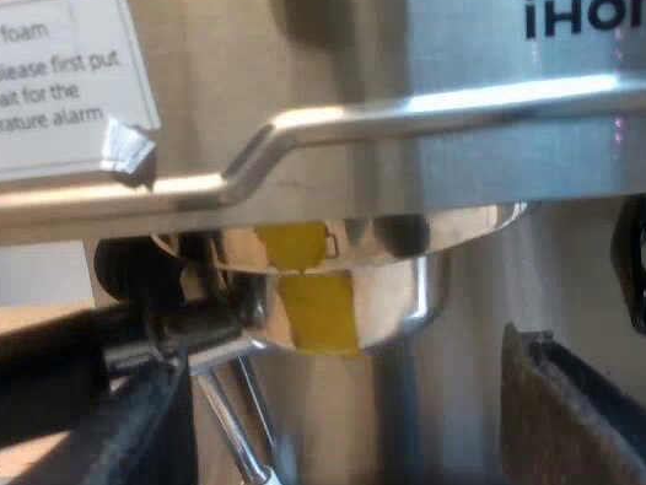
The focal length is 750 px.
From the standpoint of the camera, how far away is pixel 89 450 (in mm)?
86

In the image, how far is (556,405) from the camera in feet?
0.319

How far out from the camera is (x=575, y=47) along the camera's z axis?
105 millimetres

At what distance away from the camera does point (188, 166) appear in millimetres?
117

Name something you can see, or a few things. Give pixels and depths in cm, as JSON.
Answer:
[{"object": "espresso machine", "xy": [522, 103], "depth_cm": 10.8}, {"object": "metal holder", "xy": [387, 281], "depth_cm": 16.7}]

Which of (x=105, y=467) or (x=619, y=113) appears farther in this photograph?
(x=619, y=113)

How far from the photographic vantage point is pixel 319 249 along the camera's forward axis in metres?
0.141

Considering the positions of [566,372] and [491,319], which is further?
[491,319]

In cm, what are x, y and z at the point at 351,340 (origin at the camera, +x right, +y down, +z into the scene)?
(0.7, 2.3, 17.4)

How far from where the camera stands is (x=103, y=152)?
11.7 centimetres

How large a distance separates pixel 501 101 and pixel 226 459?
0.197 metres

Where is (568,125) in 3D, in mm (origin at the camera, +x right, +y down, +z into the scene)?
(36, -17, 110)

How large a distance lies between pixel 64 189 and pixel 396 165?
5.2 cm

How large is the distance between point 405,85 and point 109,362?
105mm

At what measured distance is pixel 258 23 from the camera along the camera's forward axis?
10.9 cm

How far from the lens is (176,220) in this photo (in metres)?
0.121

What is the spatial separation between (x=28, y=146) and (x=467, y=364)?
0.167m

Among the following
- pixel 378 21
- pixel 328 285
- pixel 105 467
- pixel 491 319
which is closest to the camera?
pixel 105 467
